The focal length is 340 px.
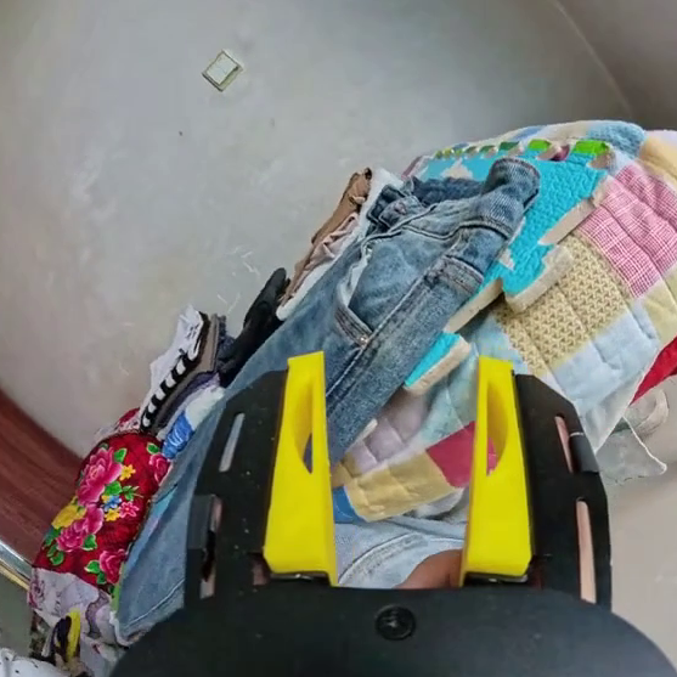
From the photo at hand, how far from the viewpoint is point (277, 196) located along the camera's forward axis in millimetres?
1149

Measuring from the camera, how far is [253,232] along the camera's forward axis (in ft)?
3.940

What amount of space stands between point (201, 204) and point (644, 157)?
4.170 feet

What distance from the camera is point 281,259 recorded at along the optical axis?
48.78 inches

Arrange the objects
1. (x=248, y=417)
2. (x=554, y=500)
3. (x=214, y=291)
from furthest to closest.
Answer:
(x=214, y=291) → (x=248, y=417) → (x=554, y=500)

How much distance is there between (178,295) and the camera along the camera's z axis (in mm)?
1288

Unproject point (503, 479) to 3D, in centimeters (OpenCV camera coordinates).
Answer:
(3.7, 3.2, 6.7)

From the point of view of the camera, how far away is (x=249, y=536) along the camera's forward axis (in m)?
0.064

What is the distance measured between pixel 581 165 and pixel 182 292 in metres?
1.342

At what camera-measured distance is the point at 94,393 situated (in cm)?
144.2

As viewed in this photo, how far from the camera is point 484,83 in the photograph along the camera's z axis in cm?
96.9

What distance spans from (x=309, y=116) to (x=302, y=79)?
5.40 inches

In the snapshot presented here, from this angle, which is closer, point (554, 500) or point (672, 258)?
point (554, 500)

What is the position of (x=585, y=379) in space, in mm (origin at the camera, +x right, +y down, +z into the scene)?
(152, 25, 175)

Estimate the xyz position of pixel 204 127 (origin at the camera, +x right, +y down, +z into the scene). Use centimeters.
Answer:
(-49.0, -73.2, 104.5)

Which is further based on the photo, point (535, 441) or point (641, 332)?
point (641, 332)

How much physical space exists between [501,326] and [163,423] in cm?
123.3

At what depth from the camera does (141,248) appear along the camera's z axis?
1207 mm

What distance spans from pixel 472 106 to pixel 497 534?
1.362 meters

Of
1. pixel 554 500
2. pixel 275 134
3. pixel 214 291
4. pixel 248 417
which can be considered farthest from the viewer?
pixel 214 291

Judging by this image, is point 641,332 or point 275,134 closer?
point 641,332

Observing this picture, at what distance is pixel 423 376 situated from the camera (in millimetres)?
210

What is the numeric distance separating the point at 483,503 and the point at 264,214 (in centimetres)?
124.3
